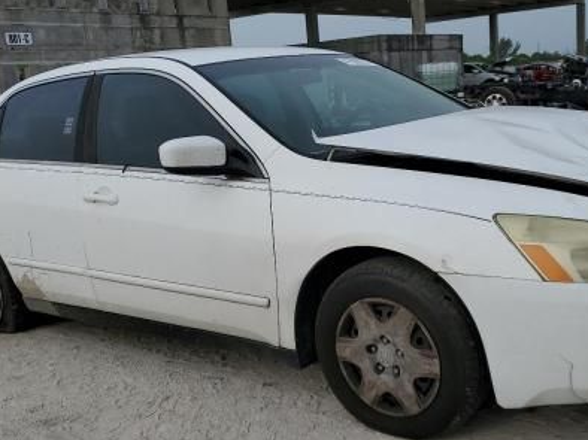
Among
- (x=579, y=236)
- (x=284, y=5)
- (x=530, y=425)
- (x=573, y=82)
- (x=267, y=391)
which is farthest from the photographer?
(x=284, y=5)

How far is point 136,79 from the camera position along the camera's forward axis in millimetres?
3935

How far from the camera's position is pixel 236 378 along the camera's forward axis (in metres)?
3.83

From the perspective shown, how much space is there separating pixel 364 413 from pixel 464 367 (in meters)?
0.54

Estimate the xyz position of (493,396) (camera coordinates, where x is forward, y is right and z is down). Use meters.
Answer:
(2.97, 0.77, 0.69)

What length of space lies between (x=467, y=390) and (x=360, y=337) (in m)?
0.47

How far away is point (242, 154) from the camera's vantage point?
334 cm

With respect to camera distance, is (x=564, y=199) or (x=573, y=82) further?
(x=573, y=82)

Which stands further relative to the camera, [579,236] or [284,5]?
[284,5]

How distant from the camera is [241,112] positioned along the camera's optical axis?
3453 mm

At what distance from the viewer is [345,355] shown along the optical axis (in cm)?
304

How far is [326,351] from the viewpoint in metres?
3.09

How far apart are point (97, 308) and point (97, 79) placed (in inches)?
46.2

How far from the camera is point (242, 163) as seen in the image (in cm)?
332

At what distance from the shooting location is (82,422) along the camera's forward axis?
3.48m

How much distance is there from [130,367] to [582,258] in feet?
8.17

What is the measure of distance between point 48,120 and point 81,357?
131 cm

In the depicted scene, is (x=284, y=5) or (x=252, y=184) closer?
(x=252, y=184)

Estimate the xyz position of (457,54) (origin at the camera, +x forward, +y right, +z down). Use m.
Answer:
(26.61, 5.58, -5.64)

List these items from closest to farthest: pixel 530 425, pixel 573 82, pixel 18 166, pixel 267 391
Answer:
pixel 530 425
pixel 267 391
pixel 18 166
pixel 573 82

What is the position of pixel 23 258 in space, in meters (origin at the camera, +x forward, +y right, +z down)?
(4.39, -1.48, 0.22)

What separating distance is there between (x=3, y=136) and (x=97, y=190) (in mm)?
1110

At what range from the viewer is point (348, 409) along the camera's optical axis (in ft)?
10.3
